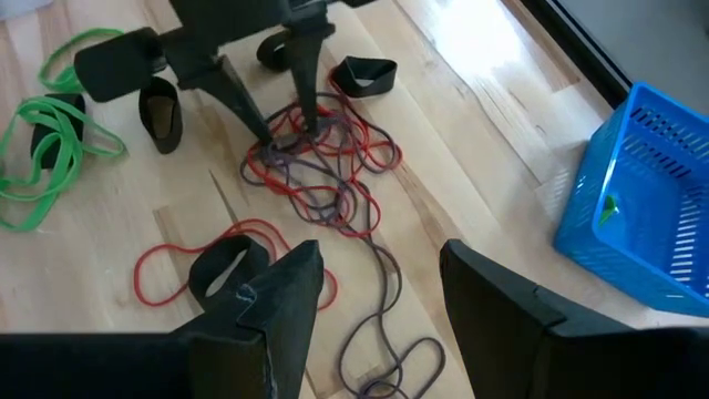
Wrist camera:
How far left or right of the fingertips is the blue basket @ (634, 227)? Give it in cm.
=> right by 21.8
what is distance of the blue basket @ (634, 227) to the camera
Give it in cm. Number only.
=> 29.0
